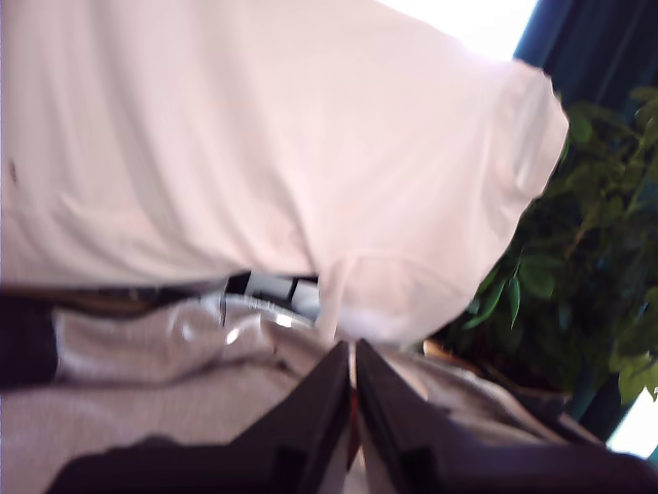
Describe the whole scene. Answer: A large pale pinkish-white fabric fills the upper part of the view, with rumpled greyish cloth below it. Dark gripper fingers reach in from the bottom edge. Green leaves stand on the right in front of something dark, and bright light comes in at the top.
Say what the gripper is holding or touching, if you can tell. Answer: Can't tell for certain; possibly the greyish cloth.
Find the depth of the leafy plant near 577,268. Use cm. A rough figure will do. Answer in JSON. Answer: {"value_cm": 66}
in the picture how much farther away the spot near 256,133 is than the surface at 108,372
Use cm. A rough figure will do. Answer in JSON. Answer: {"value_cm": 7}
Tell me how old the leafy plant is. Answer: Can't tell from the photo.
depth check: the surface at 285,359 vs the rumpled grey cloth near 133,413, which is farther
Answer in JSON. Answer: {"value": "surface at 285,359"}
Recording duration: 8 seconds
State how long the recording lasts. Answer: 8 seconds
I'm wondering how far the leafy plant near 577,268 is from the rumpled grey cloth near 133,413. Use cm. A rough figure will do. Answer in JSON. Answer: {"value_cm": 59}
